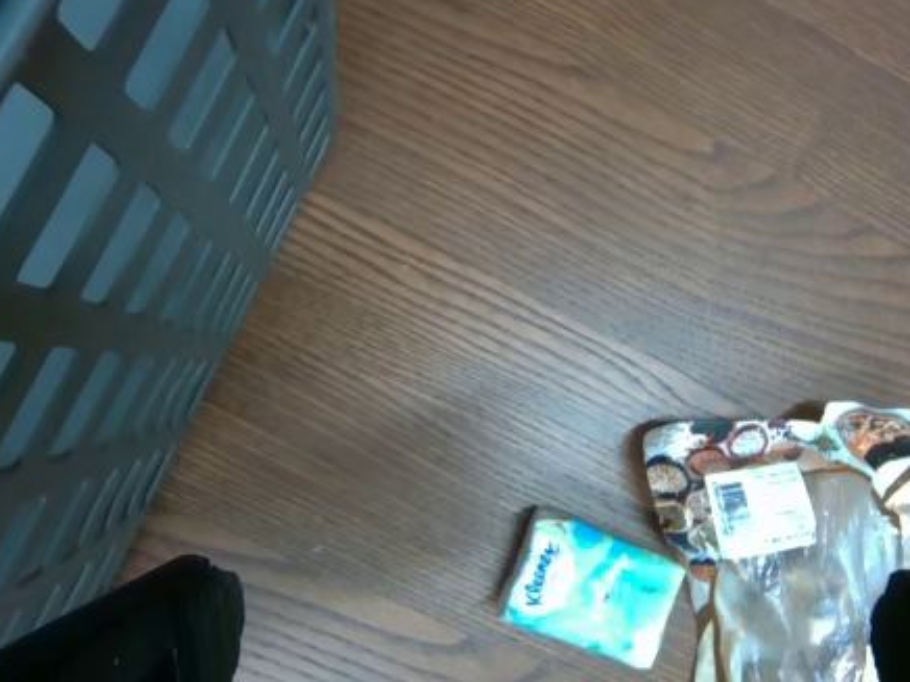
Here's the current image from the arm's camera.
Considering only the image's vertical axis, the way the grey basket @ [109, 126] lies from the glossy teal tissue pack is up.
The horizontal direction the grey basket @ [109, 126] must move in the image to reach the glossy teal tissue pack is right.
the glossy teal tissue pack is the destination; in depth from the camera, the grey basket @ [109, 126] goes farther
